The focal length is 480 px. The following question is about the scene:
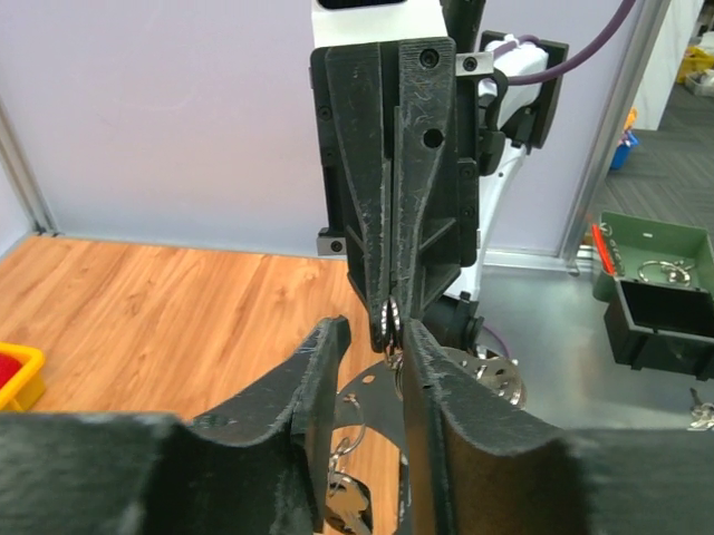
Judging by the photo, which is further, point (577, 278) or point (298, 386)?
point (577, 278)

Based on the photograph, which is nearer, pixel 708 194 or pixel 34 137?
pixel 34 137

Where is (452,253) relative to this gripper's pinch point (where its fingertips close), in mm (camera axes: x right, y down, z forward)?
(39, -25, 66)

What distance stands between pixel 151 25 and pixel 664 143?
3.724 m

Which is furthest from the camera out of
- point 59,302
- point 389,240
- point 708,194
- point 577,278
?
point 708,194

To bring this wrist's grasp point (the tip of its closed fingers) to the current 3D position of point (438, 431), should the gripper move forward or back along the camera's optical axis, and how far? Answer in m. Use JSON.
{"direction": "back", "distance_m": 0.071}

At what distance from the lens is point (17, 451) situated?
33 millimetres

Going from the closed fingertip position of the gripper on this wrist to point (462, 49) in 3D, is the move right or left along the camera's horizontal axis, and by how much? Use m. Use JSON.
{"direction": "right", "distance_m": 0.054}

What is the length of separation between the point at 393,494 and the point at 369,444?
0.222 feet

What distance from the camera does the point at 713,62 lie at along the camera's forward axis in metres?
4.270

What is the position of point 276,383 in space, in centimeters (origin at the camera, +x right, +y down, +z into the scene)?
(-1.6, 2.3, 9.6)

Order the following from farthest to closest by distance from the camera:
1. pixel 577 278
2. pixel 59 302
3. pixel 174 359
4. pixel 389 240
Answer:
1. pixel 577 278
2. pixel 59 302
3. pixel 174 359
4. pixel 389 240

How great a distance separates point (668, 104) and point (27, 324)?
16.024ft

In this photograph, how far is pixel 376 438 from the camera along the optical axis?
59.3 centimetres

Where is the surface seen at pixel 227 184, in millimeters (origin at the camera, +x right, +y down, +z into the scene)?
(-235, -151, 885)

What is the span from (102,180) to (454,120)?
883 mm

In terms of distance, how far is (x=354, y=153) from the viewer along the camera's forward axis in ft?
0.615

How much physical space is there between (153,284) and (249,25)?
0.437 meters

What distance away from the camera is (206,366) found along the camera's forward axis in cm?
67.8

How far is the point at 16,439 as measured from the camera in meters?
0.034

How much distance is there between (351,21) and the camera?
7.79 inches

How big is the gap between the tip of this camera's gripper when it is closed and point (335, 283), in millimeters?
678

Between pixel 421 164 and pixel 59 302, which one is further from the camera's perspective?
pixel 59 302

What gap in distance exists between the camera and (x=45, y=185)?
926 mm

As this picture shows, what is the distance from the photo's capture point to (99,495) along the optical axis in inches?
1.23

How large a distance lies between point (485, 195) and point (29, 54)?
747 mm

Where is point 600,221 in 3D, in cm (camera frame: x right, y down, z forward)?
(45.3, -8.6, 87.7)
